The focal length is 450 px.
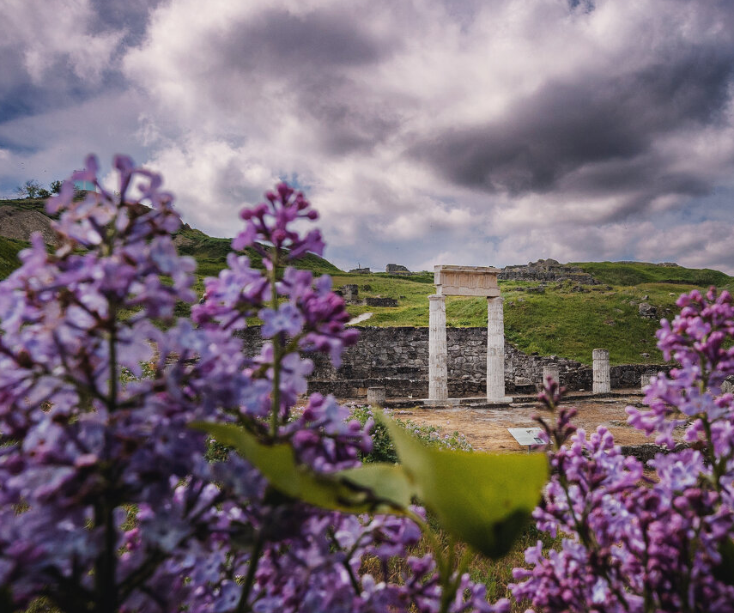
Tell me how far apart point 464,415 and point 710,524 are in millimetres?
14249

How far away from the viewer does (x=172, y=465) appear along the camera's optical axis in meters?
0.61

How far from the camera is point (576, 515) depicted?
1.13m

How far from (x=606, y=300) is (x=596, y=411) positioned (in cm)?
1617

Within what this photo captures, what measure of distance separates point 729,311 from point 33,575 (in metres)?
1.46

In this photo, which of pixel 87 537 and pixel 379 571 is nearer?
pixel 87 537

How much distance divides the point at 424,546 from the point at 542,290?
30.7m

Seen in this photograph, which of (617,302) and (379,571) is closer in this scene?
(379,571)

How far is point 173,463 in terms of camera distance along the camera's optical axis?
602mm

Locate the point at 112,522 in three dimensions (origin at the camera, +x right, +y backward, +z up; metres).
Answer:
(-0.35, -0.61, -0.29)

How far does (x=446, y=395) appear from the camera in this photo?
16.6 metres

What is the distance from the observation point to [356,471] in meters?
0.69

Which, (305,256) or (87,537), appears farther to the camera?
(305,256)

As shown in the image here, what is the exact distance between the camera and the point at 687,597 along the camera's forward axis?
0.78m

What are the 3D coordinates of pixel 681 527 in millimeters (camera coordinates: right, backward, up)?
(570, -781, -402)

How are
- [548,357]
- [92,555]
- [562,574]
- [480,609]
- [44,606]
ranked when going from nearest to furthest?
[92,555]
[480,609]
[562,574]
[44,606]
[548,357]

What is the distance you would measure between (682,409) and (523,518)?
577mm

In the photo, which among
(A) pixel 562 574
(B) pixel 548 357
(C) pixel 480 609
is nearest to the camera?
(C) pixel 480 609

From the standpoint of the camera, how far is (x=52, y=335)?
632mm

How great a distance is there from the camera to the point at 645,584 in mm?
816

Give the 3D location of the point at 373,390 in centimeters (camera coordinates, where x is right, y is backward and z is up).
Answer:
(22, -1531, -290)

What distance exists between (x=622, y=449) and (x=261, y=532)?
8.72 metres

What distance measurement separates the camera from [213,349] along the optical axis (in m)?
0.70
